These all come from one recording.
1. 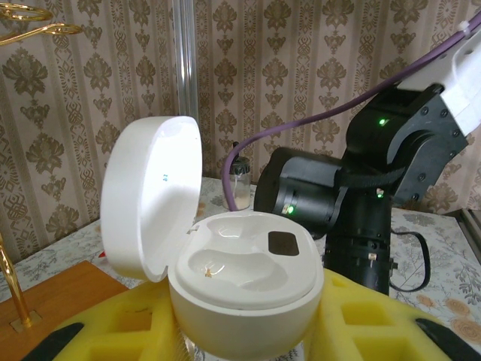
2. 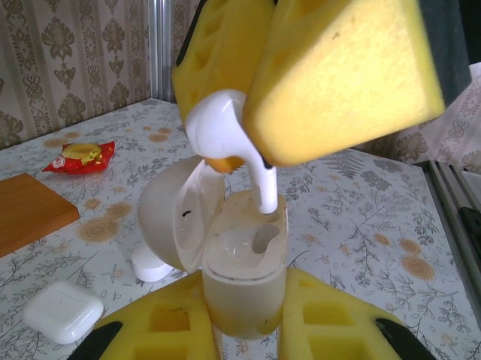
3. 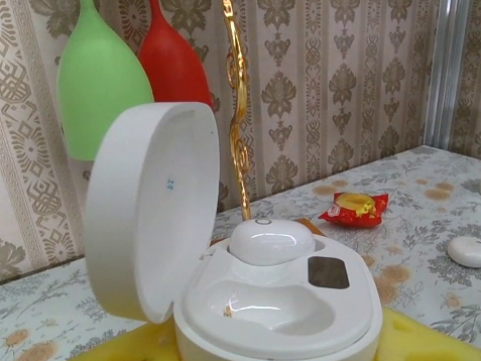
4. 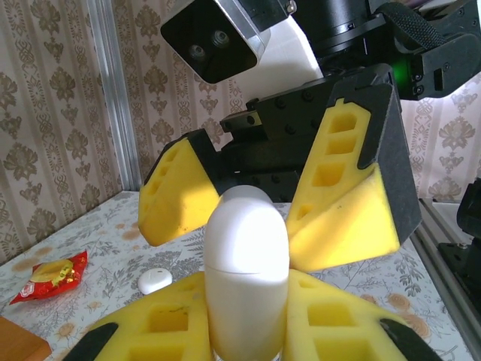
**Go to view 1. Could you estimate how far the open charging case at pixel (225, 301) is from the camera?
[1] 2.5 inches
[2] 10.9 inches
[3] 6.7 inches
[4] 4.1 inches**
[1] 2.5 inches

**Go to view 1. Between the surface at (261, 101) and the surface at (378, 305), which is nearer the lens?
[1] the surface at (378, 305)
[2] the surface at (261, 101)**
[1] the surface at (378, 305)

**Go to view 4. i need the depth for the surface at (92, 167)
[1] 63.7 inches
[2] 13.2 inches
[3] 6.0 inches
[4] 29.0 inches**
[4] 29.0 inches

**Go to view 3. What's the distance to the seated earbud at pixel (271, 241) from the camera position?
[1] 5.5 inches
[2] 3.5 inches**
[2] 3.5 inches

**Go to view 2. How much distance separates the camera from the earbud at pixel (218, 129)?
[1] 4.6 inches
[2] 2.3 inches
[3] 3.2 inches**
[2] 2.3 inches

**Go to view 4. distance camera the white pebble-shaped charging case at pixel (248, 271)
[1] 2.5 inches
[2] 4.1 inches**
[1] 2.5 inches

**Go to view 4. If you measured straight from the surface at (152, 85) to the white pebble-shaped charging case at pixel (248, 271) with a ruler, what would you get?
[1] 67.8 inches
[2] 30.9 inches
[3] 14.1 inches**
[2] 30.9 inches

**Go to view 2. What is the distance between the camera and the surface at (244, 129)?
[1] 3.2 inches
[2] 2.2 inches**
[2] 2.2 inches

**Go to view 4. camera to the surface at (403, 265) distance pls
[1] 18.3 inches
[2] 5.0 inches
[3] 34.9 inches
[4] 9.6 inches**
[1] 18.3 inches

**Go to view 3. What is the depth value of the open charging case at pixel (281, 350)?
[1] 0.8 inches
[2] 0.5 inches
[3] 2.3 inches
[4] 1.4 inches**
[3] 2.3 inches

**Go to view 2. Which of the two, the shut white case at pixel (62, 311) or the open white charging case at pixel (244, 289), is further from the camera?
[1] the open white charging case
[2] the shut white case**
[2] the shut white case

